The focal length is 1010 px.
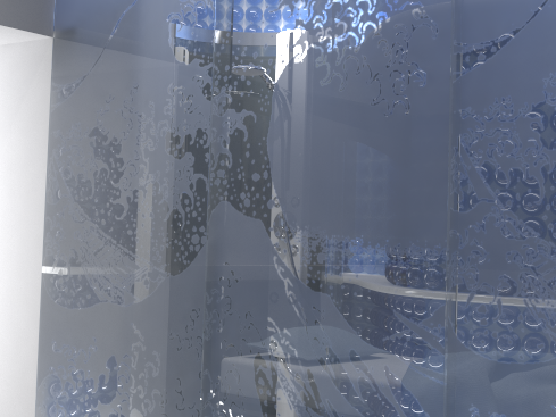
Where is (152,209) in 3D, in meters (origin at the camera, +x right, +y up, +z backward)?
(-0.54, -0.01, -4.30)

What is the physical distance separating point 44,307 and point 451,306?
2085mm

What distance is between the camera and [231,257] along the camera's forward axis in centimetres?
401

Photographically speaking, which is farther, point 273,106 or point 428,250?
point 273,106

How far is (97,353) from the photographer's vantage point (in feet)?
14.6

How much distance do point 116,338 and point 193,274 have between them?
0.52m

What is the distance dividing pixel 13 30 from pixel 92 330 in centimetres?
144

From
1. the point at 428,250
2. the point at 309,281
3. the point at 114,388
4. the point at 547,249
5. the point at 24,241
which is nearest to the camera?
the point at 547,249

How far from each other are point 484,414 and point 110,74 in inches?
87.0

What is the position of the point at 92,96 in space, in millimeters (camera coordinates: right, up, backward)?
(-848, 515, -4549)

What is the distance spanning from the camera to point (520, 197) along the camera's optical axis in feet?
10.9

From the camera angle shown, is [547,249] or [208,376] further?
[208,376]

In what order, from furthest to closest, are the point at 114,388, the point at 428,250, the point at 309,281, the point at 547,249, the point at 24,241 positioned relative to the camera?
the point at 24,241 → the point at 114,388 → the point at 309,281 → the point at 428,250 → the point at 547,249

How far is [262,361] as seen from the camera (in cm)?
391

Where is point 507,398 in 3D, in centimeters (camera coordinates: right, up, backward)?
(72, -60, -331)

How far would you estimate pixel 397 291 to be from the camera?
3580 millimetres

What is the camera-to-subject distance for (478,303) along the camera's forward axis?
3.38 metres

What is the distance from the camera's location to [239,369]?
156 inches

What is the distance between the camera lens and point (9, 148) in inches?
194

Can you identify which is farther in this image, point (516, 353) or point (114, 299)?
point (114, 299)

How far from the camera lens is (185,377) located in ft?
13.6

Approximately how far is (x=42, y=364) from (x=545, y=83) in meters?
2.65

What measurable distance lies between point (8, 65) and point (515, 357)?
2922 millimetres
